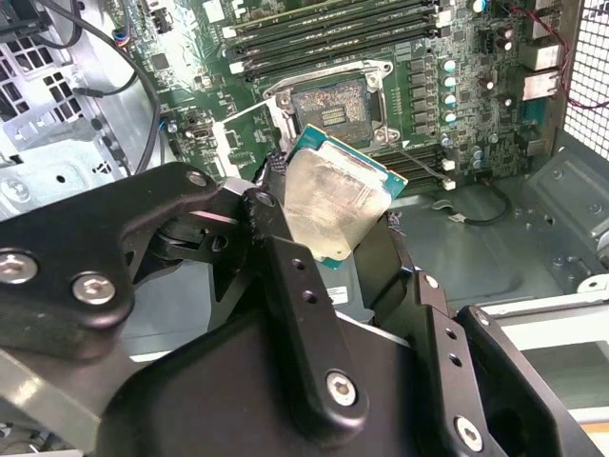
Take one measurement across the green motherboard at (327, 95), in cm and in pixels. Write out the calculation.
True size ≈ 29.5 cm
Endpoints: (160, 95), (550, 95)
Apparent size = 550 - 160 = 390 px
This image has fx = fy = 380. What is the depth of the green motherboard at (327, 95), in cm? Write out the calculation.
Depth = focal length × true size / apparent size = 380 × 29.5 / 390 = 28.7 cm
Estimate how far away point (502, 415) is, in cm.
9.1
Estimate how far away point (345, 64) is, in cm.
28.5
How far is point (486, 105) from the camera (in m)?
0.302
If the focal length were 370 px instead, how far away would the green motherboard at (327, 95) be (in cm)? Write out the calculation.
Depth = focal length × true size / apparent size = 370 × 29.5 / 390 = 28.0 cm
